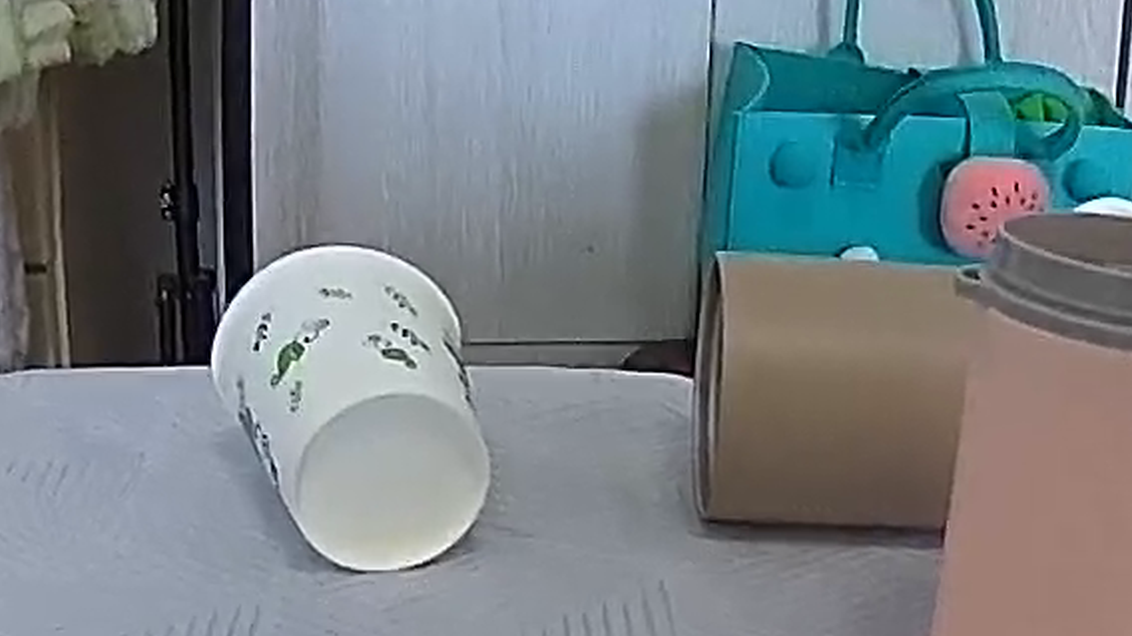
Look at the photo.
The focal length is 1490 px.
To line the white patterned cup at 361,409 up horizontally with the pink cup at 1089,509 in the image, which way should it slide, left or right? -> right
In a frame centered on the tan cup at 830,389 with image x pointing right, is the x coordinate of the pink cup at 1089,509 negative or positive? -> positive
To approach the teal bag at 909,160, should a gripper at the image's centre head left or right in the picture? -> right
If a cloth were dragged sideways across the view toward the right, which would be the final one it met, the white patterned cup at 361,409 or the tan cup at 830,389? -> the tan cup
